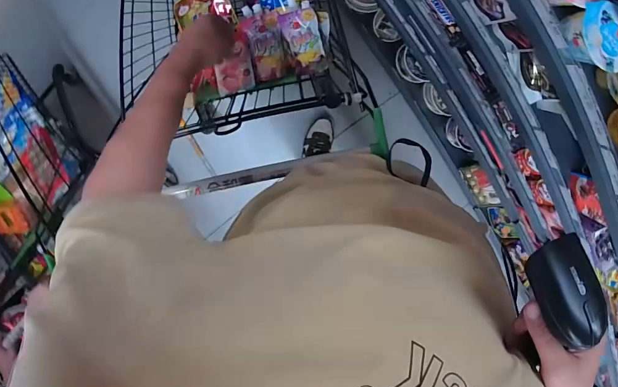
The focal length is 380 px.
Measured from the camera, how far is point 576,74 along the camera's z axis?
451 millimetres

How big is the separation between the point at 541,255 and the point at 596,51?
335 millimetres

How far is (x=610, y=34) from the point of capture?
14.66 inches

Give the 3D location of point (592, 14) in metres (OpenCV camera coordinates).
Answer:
(0.364, -0.253, 0.361)

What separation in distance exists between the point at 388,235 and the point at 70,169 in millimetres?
1090

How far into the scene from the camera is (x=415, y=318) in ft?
0.81

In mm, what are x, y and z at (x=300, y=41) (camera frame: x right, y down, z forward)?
(-26, -326, 771)

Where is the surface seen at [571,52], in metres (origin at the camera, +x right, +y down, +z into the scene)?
(0.378, -0.222, 0.437)

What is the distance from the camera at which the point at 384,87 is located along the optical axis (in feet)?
4.87

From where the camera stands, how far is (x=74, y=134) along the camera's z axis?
3.864 ft

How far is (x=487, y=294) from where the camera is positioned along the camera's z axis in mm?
338

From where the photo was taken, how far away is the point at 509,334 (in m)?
0.32

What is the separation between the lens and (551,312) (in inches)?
10.11

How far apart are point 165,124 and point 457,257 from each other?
0.39 m

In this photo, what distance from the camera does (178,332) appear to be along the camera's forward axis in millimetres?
213
